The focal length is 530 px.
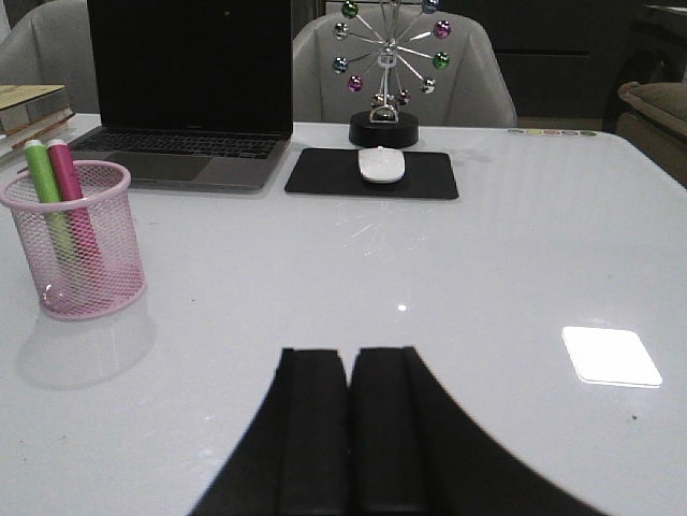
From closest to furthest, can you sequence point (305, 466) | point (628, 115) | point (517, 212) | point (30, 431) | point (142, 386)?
point (305, 466), point (30, 431), point (142, 386), point (517, 212), point (628, 115)

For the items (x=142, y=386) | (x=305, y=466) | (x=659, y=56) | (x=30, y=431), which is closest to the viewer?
(x=305, y=466)

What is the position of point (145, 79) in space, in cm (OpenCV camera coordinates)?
(-29.2, -25.0, 79.9)

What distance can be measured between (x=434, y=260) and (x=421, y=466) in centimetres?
42.0

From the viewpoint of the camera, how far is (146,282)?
0.46 metres

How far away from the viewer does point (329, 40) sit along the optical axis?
1.02 metres

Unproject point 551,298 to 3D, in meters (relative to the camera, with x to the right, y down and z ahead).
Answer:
(0.176, 0.044, 0.444)

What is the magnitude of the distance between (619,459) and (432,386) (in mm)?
266

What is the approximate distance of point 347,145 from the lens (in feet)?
2.60

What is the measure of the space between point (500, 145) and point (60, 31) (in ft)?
3.15

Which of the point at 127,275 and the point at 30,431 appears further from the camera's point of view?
the point at 127,275

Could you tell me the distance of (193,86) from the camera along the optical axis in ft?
2.61

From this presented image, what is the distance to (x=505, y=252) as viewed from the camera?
51.1cm

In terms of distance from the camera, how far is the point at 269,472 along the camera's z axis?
0.08 meters

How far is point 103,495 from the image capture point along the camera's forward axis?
281 mm

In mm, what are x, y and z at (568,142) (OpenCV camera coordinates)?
(347, -157, 810)

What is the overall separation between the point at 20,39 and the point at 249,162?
767 mm

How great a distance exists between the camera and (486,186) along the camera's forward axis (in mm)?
654

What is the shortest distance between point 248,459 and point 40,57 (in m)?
1.31

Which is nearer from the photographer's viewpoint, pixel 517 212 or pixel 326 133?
pixel 517 212

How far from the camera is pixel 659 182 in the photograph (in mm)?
674

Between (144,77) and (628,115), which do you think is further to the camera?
(628,115)

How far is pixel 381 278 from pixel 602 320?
0.18 m
